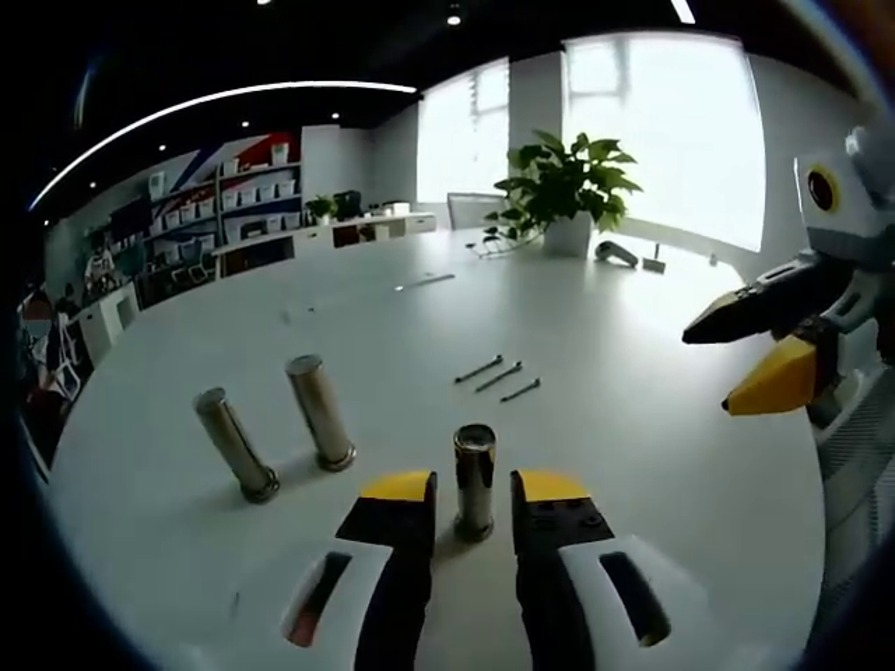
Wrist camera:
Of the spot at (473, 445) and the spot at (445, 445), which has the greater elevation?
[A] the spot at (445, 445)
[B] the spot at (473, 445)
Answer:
B
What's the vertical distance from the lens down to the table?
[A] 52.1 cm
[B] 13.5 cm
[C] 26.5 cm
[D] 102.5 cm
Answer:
B
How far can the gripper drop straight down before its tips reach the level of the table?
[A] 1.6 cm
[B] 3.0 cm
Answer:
B
